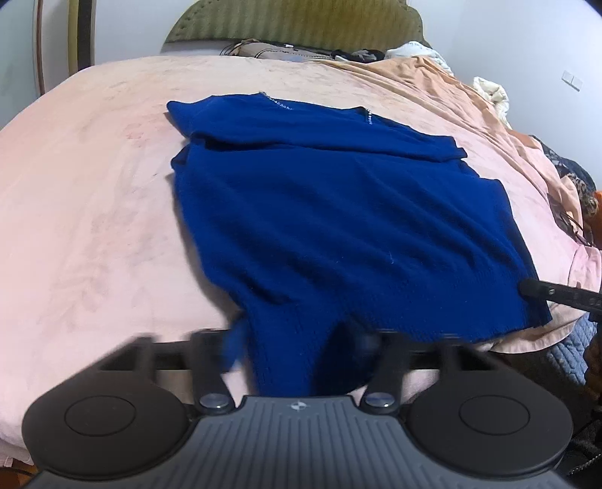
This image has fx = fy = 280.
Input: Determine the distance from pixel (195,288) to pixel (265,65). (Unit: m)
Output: about 0.695 m
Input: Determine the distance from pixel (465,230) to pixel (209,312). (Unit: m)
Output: about 0.232 m
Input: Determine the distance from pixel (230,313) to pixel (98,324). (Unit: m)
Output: about 0.080 m
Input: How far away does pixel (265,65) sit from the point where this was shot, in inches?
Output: about 24.8 in
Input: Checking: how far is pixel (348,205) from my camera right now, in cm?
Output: about 21.8 cm
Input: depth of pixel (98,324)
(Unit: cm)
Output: about 12.7 cm
